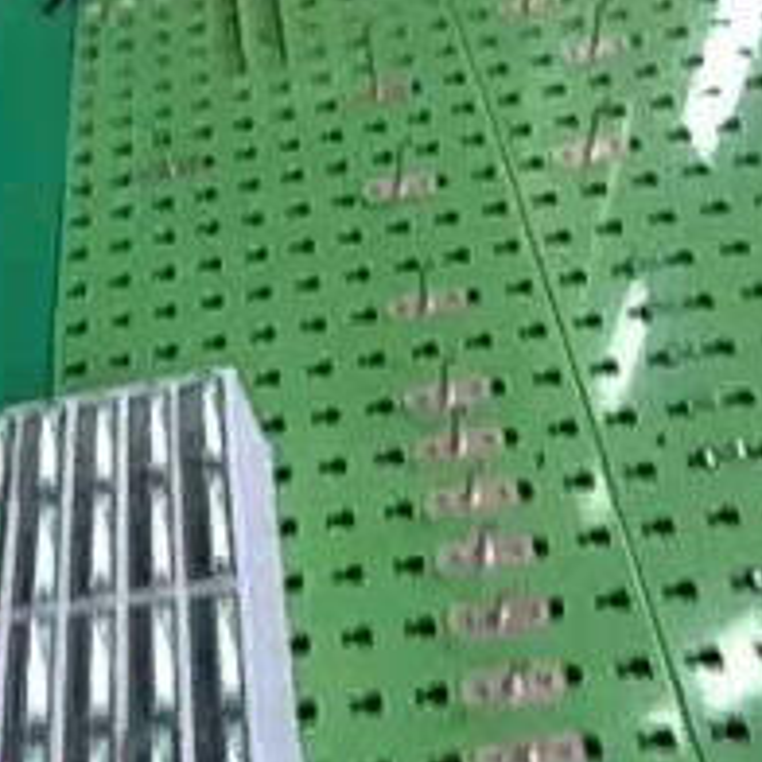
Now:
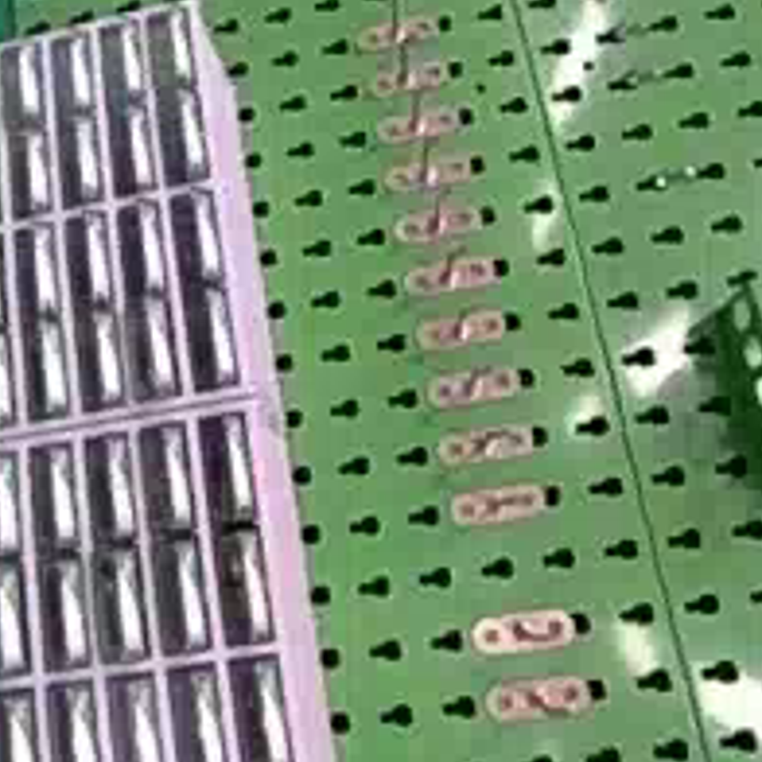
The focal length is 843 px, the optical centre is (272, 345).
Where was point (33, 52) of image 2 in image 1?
[57, 418]
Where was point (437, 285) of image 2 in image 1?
[500, 693]
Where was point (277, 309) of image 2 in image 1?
[311, 708]
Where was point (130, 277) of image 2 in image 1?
[135, 695]
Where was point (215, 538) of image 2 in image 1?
out of view
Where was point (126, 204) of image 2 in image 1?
[139, 600]
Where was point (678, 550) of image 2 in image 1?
out of view
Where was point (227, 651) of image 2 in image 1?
out of view
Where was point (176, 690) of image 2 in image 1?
out of view
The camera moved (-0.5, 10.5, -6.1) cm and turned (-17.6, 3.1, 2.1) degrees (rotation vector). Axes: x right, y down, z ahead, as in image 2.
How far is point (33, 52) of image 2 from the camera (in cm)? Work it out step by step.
Match in image 1: (57, 418)
Lens distortion: small
With the camera's turn undone = (57, 418) rotated by (17.6, -3.1, -2.1) degrees = (1, 164)
Disparity in y = 164 - 52 = 112 px
Pixels from centre = 164 - 345 = -181 px
Depth = (focal length × move down - pixels from centre × move ahead) / disparity = (843 × 10.5 - (-181) × (-6.1)) / 112 = (8851.5 - 1104.1) / 112 = 7747.4 / 112 = 69.2 cm
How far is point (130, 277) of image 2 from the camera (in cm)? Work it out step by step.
Match in image 1: (135, 695)
Lens distortion: small
With the camera's turn undone = (135, 695) rotated by (17.6, -3.1, -2.1) degrees = (107, 425)
Disparity in y = 425 - 277 = 148 px
Pixels from centre = 425 - 345 = 80 px
Depth = (focal length × move down - pixels from centre × move ahead) / disparity = (843 × 10.5 - 80 × (-6.1)) / 148 = (8851.5 - (-488)) / 148 = 9339.5 / 148 = 63.1 cm
